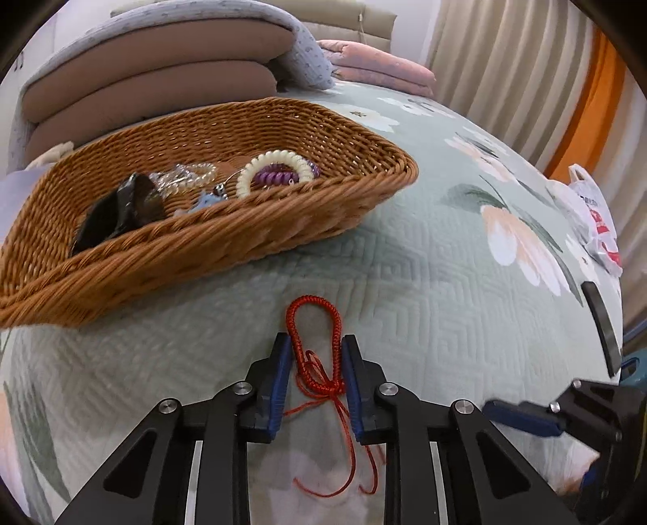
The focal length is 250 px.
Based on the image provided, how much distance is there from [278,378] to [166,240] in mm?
65

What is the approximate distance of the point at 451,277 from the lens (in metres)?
0.175

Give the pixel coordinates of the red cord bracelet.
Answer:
(317, 347)

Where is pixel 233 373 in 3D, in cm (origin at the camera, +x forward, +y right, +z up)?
(11.2, -4.2, -4.8)

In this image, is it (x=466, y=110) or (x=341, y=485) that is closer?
(x=341, y=485)

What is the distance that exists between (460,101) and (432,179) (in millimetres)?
1817

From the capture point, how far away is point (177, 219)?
0.083 metres

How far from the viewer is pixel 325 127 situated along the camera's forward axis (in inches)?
7.86

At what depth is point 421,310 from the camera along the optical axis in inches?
5.98

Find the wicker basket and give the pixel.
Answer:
[227,241]

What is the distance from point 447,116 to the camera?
750 millimetres

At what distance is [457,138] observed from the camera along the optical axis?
19.60 inches

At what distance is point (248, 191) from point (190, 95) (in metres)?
0.412

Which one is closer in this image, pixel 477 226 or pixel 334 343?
pixel 334 343

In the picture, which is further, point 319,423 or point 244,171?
point 244,171

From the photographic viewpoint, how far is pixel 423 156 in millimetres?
331

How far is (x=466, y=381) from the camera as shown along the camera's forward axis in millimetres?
124

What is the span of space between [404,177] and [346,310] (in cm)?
8.5

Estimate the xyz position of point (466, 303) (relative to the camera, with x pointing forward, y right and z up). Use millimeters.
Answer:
(162, 110, -20)
